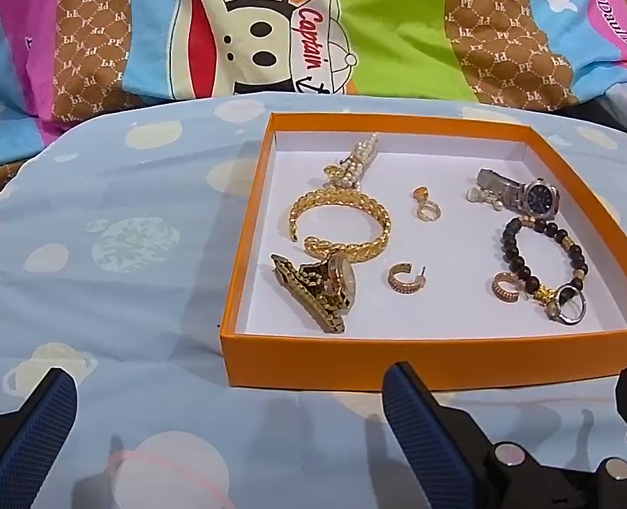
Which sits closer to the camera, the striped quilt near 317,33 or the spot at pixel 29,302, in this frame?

The spot at pixel 29,302

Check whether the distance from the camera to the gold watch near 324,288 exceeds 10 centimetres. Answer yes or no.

Yes

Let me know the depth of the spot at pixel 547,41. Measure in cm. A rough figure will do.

Around 45 centimetres

